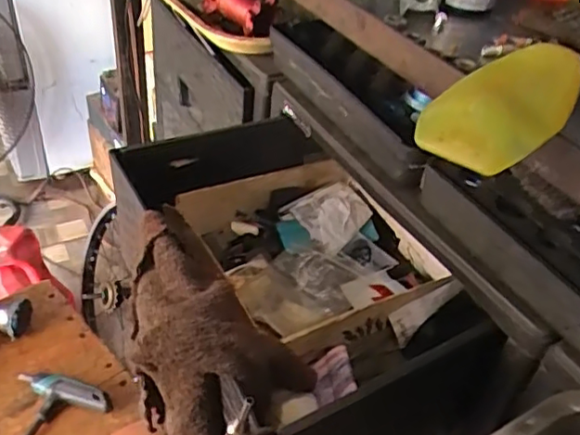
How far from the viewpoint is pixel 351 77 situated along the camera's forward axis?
58.8cm

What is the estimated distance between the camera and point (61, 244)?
1.561 metres

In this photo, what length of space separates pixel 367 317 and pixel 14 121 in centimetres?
131.7

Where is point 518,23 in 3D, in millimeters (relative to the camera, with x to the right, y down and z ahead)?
(171, -145, 452)

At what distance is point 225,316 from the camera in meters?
0.385

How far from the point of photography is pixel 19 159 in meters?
1.601

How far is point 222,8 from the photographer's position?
2.213 feet

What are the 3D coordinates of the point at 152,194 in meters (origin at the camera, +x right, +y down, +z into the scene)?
(-0.134, -0.023, 0.592)

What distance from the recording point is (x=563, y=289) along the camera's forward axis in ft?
1.143

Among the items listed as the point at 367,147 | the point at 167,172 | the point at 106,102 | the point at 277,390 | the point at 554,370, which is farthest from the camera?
the point at 106,102

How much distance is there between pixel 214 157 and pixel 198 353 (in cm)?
25.6

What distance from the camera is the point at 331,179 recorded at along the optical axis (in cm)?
66.0

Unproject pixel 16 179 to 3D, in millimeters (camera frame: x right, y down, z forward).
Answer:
(-765, -106, 1697)

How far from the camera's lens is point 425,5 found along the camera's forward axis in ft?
1.485

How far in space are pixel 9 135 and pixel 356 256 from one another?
1.211m

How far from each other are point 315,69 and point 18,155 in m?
1.264

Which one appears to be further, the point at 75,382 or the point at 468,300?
the point at 75,382

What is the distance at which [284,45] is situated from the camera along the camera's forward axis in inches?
23.88

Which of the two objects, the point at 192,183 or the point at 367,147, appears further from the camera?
the point at 192,183

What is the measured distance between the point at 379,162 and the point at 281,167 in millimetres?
167

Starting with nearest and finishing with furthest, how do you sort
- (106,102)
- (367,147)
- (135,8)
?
(367,147) → (135,8) → (106,102)

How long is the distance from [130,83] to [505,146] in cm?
111.5

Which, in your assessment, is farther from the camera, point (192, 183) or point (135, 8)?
point (135, 8)
